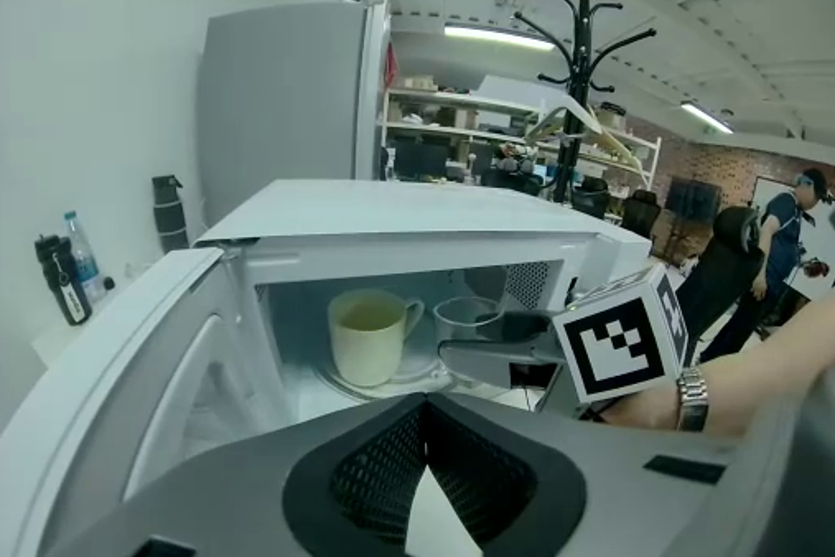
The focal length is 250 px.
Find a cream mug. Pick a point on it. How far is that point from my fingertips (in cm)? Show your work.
Where the fingertips would meet: pixel (443, 378), depth: about 11.0 cm
Cream mug: pixel (369, 338), depth: about 23.5 cm
Forward = object depth - fingertip depth = 23.5 - 11.0 = 12.5 cm
Right of the fingertips: about -6.4 cm
Down from the fingertips: about 2.0 cm
Distance = sqrt(forward^2 + right^2 + down^2) = sqrt(12.5^2 + (-6.4)^2 + 2.0^2) = 14.2 cm
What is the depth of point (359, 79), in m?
0.562
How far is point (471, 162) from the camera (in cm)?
259.7
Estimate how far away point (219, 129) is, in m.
0.556
